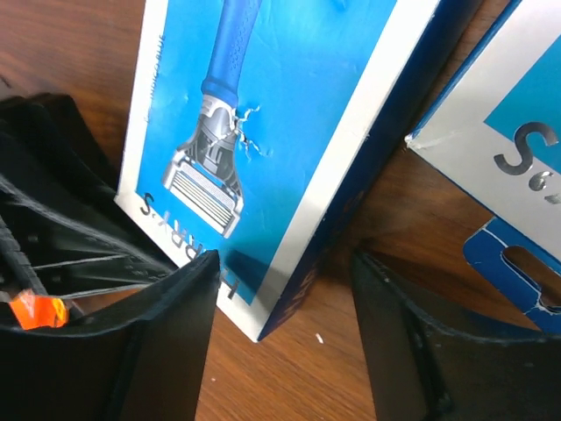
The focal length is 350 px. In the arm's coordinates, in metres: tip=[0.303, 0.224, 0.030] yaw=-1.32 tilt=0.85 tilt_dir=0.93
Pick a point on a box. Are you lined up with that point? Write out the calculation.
Box: pixel (250, 160)
Spot straight below the gripper: (284, 257)
Error right in the image ≈ -0.007 m
Error up in the image ≈ 0.043 m
Image right, in the arm's axes = (cos(yaw), sin(yaw)) = (cos(-1.32), sin(-1.32)) = (0.248, -0.969)
Image up, in the arm's axes = (-sin(yaw), cos(yaw)) = (0.969, 0.248)
Move = error right × image right + error up × image up = -0.007 × (0.248, -0.969) + 0.043 × (0.969, 0.248) = (0.040, 0.017) m
Goal = tip + move = (0.303, 0.224) + (0.040, 0.017) = (0.343, 0.241) m
Length of the move = √(0.040² + 0.017²) = 0.043 m
Lined up (within 0.02 m)? 0.043 ≥ 0.02, so no
